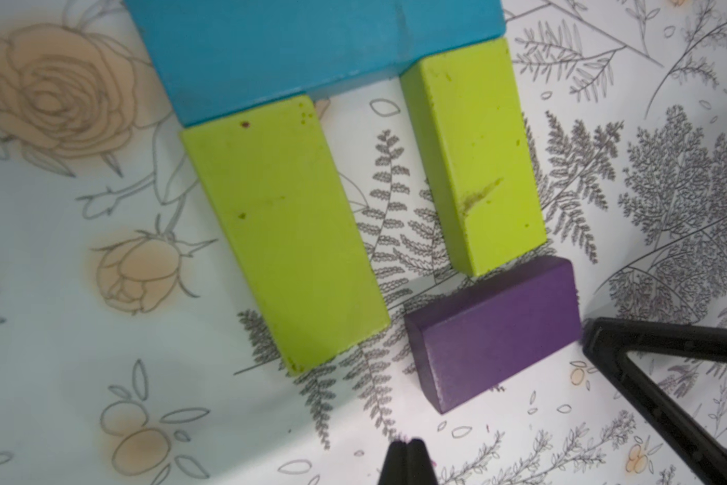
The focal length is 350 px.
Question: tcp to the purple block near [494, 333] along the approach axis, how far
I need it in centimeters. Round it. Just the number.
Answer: 3

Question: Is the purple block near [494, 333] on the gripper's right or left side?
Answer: right

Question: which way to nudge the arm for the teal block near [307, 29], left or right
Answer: left

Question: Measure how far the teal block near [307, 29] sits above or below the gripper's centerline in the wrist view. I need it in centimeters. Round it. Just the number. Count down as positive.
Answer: -10

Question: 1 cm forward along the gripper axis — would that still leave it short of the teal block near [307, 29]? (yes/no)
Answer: Yes

